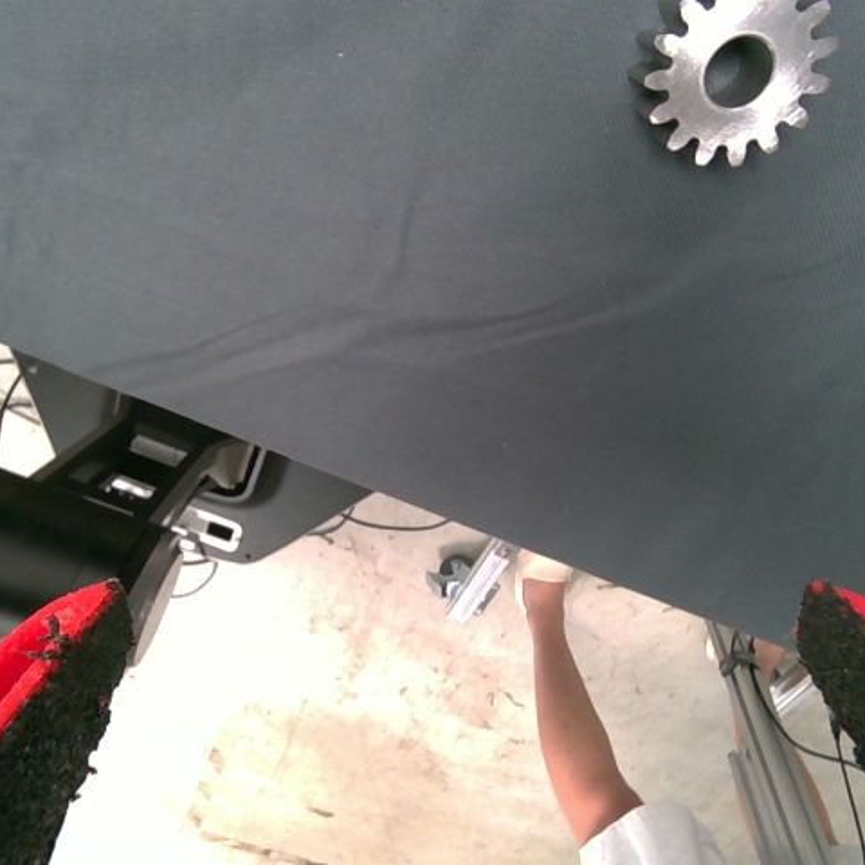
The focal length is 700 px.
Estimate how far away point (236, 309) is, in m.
0.227
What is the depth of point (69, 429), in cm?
90.1
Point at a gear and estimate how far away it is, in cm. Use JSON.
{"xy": [770, 109], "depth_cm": 16.5}
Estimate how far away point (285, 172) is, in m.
0.202
